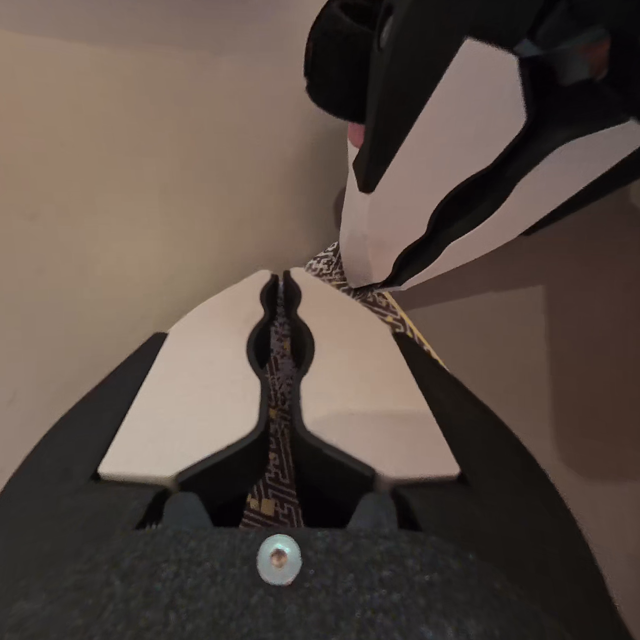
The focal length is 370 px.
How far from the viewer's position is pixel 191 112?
0.510 feet

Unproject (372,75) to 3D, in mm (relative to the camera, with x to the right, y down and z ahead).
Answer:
(11, -55, 82)

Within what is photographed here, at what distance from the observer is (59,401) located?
13.5cm

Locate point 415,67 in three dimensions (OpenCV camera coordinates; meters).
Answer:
(0.019, -0.052, 0.075)

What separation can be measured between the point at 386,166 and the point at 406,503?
0.08 meters

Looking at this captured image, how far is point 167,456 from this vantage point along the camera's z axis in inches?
2.56

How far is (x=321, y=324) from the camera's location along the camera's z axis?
0.10 metres

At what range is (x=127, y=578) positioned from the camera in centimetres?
4.7

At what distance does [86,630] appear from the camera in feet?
0.14

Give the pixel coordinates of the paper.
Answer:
(281, 424)

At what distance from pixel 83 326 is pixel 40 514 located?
0.335 ft

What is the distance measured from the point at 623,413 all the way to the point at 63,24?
0.975 feet

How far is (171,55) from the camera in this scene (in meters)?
0.16

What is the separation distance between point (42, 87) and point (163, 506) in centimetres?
18.4

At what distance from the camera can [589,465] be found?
16.8cm
